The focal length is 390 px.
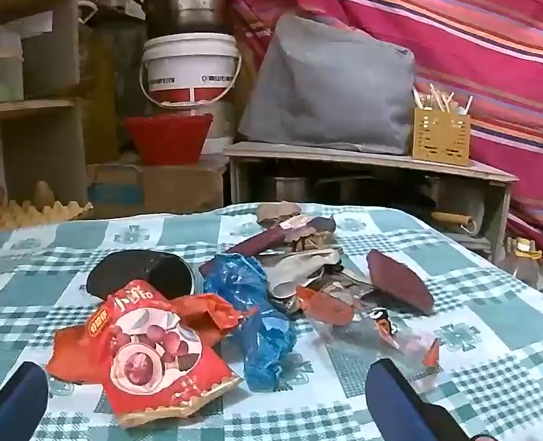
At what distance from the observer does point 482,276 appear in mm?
407

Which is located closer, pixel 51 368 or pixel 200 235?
pixel 51 368

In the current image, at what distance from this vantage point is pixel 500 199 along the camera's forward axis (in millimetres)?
902

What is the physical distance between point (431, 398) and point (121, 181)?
83.2 cm

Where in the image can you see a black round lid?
(139,275)

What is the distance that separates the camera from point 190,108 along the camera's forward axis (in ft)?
3.548

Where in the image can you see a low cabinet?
(368, 172)

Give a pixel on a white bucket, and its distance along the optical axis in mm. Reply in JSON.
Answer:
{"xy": [189, 68], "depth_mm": 1051}

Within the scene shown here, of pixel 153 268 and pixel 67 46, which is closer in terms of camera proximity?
pixel 153 268

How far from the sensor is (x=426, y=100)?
952 mm

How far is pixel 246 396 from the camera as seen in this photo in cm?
22.9

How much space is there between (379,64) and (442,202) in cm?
42.6

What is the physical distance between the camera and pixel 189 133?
0.930 m

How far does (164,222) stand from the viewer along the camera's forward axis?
1.797 ft

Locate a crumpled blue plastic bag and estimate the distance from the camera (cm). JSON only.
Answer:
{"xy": [255, 322], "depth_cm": 24.2}

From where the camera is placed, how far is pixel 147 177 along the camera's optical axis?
86.9 cm

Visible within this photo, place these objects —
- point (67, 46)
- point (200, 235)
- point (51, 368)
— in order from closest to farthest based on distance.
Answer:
1. point (51, 368)
2. point (200, 235)
3. point (67, 46)

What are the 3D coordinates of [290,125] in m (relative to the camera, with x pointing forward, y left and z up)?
(1.095, -0.060, 0.273)

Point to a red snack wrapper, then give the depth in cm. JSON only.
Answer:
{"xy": [142, 360], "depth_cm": 22.2}

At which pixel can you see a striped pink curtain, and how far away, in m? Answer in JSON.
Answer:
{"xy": [456, 15], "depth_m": 1.098}

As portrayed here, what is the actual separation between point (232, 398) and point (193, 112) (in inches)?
38.57

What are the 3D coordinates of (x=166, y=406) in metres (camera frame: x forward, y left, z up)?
(0.201, 0.059, -0.108)

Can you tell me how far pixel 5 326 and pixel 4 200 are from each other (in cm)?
77.4
